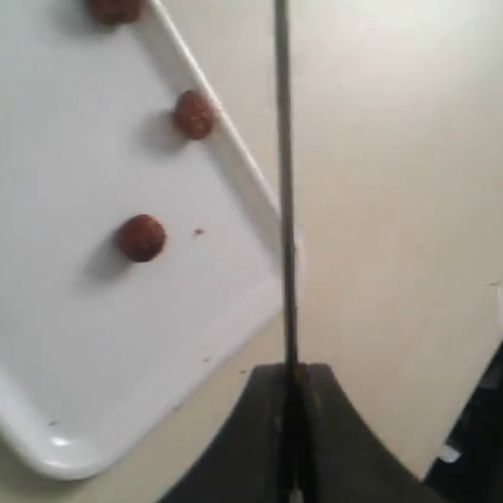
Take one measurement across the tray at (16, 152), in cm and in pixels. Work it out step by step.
True span ≈ 22.4 cm
Edges: (96, 27), (96, 473)
Span in the image = 473 - 27 = 446 px
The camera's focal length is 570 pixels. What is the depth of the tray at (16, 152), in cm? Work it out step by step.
Depth = focal length * true span / span in the image = 570 * 22.4 / 446 = 28.6 cm
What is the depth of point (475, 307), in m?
0.46
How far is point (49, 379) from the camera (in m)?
0.28
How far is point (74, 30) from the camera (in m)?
0.29
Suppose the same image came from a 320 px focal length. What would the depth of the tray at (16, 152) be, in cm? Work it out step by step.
Depth = focal length * true span / span in the image = 320 * 22.4 / 446 = 16.1 cm
